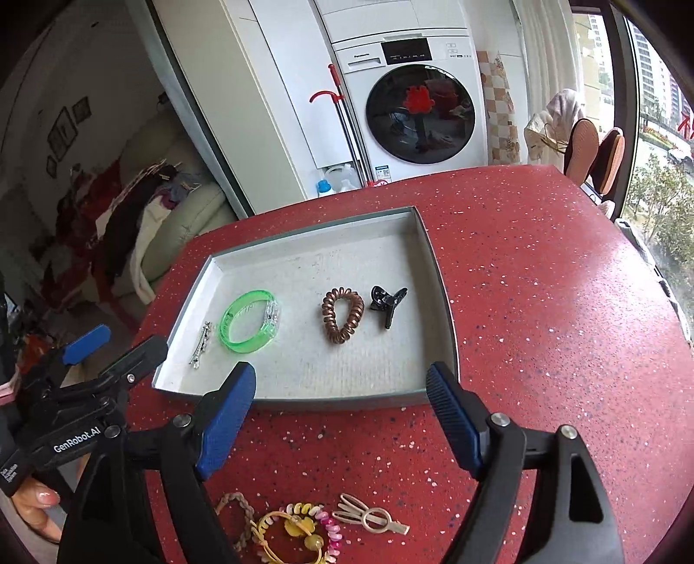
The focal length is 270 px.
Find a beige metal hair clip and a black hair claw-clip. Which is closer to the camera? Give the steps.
Beige metal hair clip: pixel (358, 513), depth ~ 13.7 cm
Black hair claw-clip: pixel (384, 302), depth ~ 22.9 cm
Compare the depths: 13.7 < 22.9
Closer to the camera: beige metal hair clip
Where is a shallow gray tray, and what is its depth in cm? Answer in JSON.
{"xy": [379, 368], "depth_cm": 20.8}
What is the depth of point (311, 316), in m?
0.26
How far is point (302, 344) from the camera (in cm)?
24.7
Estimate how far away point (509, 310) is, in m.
0.21
